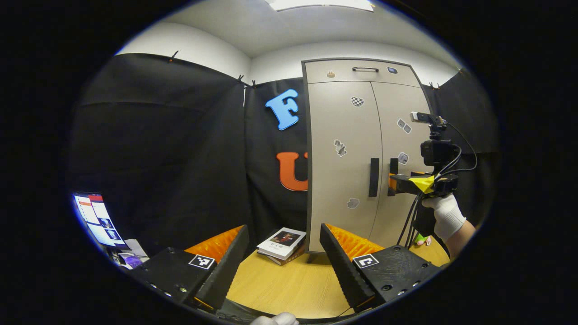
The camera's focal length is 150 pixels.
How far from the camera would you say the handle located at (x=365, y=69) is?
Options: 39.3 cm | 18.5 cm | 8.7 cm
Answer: 39.3 cm
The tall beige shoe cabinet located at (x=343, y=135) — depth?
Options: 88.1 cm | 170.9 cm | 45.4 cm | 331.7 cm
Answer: 45.4 cm
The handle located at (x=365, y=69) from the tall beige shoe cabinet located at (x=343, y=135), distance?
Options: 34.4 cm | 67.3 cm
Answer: 34.4 cm
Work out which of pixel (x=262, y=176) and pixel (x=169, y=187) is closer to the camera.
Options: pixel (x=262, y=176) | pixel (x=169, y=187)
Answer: pixel (x=169, y=187)
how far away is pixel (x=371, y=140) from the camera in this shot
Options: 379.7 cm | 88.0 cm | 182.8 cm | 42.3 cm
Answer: 42.3 cm
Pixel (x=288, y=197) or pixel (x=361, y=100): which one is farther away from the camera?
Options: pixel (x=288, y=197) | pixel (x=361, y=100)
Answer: pixel (x=288, y=197)
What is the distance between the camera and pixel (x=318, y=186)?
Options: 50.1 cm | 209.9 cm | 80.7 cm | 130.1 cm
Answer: 50.1 cm
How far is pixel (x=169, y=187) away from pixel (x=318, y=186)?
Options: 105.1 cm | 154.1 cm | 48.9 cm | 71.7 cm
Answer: 71.7 cm
